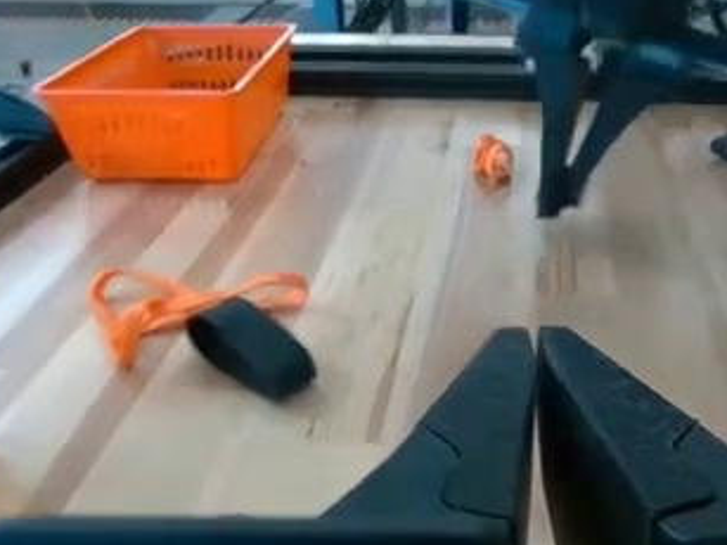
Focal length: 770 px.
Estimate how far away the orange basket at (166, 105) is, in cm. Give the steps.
Physical span ≈ 13.8 cm
Edges: (43, 101), (282, 101)
Span in pixels = 282 - 43 = 239 px
Depth = focal length · physical span / span in pixels = 770 · 13.8 / 239 = 44.5 cm
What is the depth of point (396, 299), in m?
0.331
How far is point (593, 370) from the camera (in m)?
0.089
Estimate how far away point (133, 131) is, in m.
0.414
